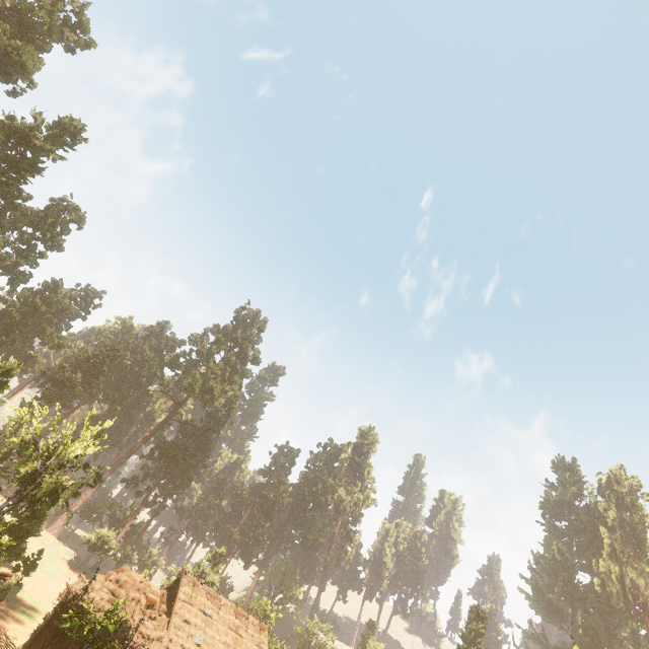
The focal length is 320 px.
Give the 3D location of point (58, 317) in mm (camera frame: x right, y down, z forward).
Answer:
(-48629, -1204, 59281)

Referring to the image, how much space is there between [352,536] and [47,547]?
56.2 metres

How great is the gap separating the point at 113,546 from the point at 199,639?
86.4 ft

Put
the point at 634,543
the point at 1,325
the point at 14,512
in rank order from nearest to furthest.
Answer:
the point at 14,512 < the point at 1,325 < the point at 634,543

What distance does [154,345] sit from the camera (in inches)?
2741

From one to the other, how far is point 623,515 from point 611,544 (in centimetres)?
916

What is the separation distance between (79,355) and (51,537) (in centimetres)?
2707

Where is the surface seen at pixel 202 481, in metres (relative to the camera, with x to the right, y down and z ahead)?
(-26.03, 33.37, 69.12)

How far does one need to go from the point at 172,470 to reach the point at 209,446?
7.44 m

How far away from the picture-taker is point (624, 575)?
204ft

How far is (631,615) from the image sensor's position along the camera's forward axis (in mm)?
58375

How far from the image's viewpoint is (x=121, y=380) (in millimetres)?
65062

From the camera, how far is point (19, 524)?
2898 cm

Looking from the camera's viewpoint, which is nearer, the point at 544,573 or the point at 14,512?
the point at 14,512

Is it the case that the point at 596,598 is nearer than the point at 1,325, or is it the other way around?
the point at 1,325

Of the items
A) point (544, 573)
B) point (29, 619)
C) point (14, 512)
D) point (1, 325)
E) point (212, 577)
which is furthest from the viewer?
point (544, 573)

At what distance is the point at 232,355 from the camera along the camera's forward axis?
68.7 metres

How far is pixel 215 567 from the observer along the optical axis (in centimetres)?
4566

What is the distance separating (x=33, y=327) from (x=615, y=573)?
370ft

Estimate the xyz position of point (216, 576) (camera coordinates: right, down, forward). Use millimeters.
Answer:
(-13708, 31985, 41188)

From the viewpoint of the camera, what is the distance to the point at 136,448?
59.5 m

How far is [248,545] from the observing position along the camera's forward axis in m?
64.8

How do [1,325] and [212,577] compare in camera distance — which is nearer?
[212,577]
